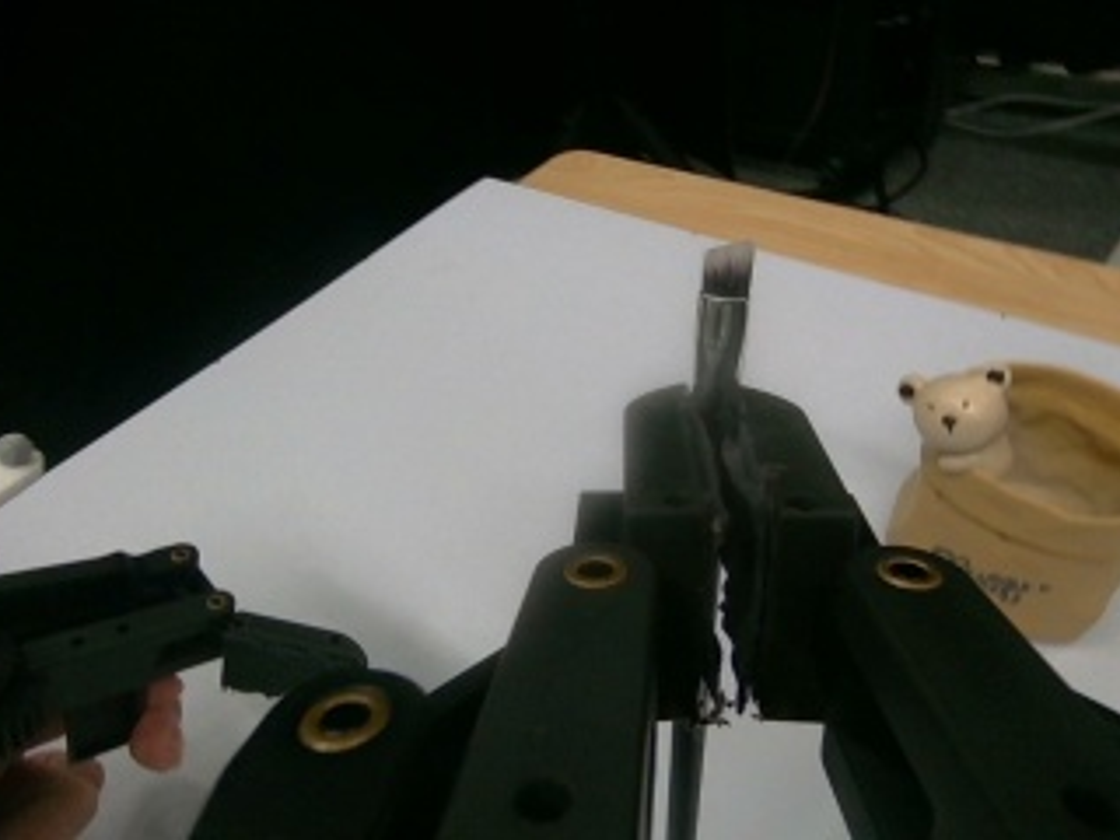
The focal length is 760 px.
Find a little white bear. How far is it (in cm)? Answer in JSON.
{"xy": [960, 404], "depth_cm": 23.3}
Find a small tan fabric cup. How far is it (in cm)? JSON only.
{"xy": [1044, 526], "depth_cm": 23.4}
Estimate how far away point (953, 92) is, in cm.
186.9
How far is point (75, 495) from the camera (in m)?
0.408
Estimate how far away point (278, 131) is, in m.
1.016
